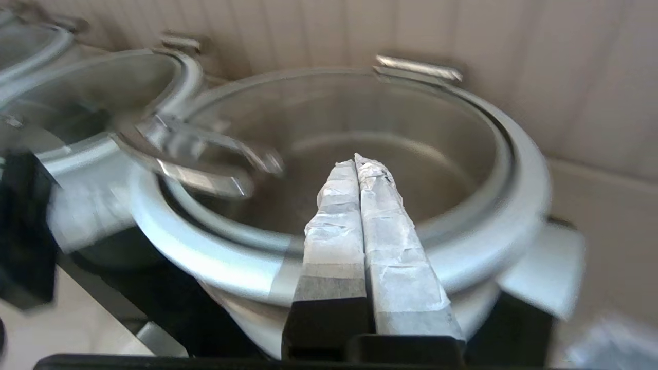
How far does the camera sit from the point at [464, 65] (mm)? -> 405 millimetres.
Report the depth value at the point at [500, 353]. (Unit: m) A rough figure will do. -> 0.28 metres.
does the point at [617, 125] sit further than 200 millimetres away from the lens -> Yes.
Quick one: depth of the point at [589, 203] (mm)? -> 370 millimetres.
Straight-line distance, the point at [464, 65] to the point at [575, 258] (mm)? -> 259 millimetres.
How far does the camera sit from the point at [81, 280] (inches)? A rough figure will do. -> 16 inches.
